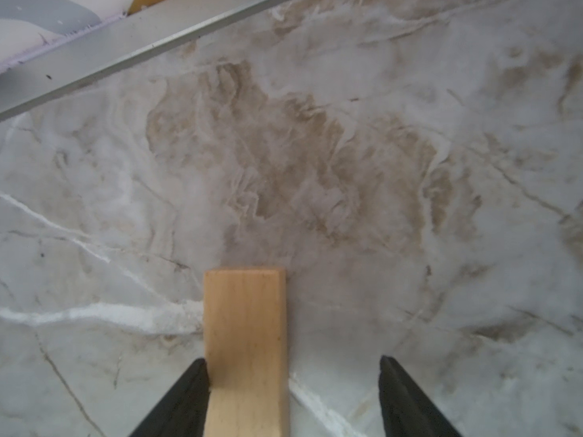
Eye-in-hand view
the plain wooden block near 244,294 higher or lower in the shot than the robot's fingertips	Higher.
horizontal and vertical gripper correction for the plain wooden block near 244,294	19 millimetres to the left, then 23 millimetres up.
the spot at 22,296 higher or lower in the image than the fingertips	Higher.
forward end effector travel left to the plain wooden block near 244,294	12 millimetres.
